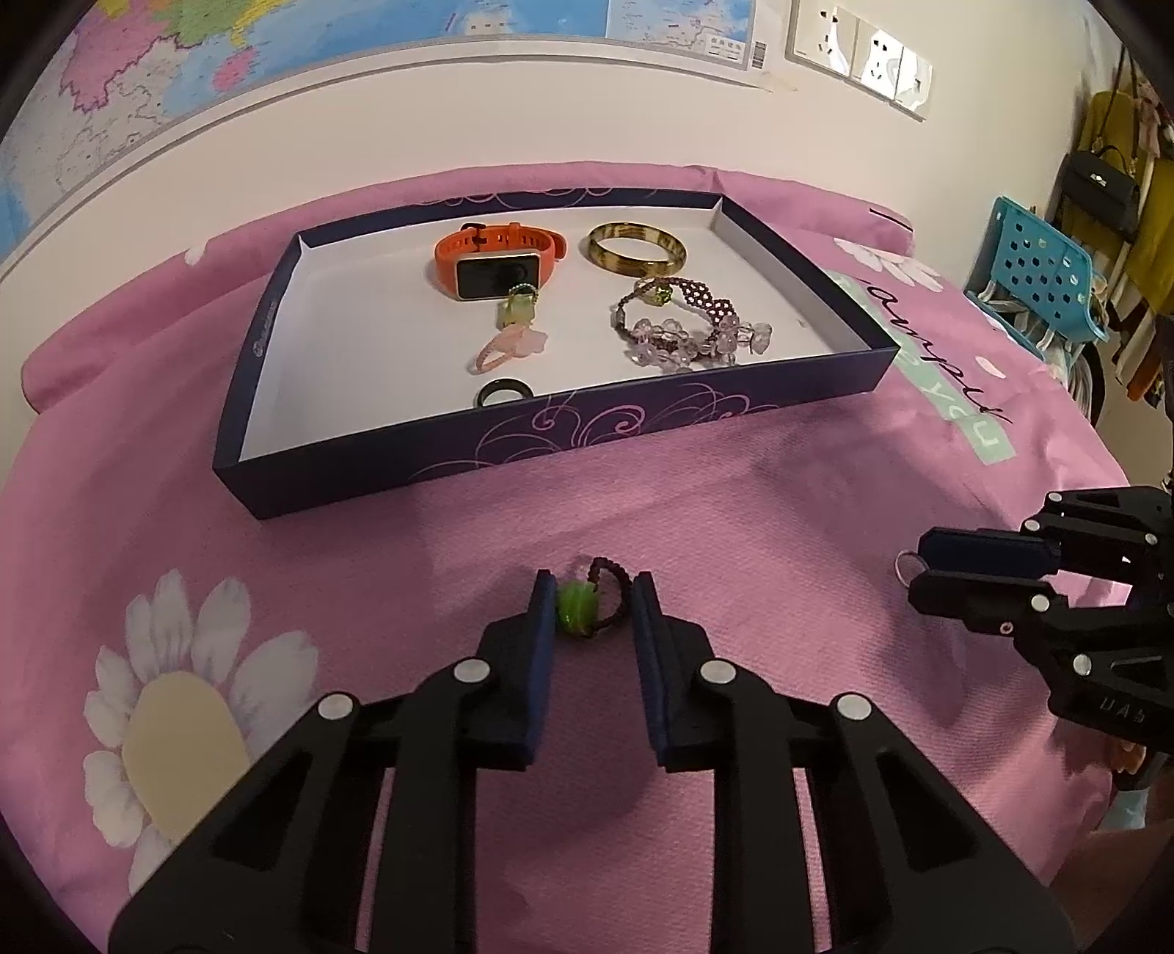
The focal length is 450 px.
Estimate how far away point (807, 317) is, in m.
0.24
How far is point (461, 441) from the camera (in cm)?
13.9
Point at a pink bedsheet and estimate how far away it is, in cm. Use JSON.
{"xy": [772, 525], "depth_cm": 15.0}
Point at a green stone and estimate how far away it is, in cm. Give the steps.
Pixel: (577, 604)
Endpoints: (577, 580), (577, 635)
Apparent span = 635 − 580 = 55 px
Actual span ≈ 1.5 cm
Depth = focal length × actual span ÷ apparent span = 450 × 1.5 ÷ 55 = 12.3 cm
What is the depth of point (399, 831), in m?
0.04
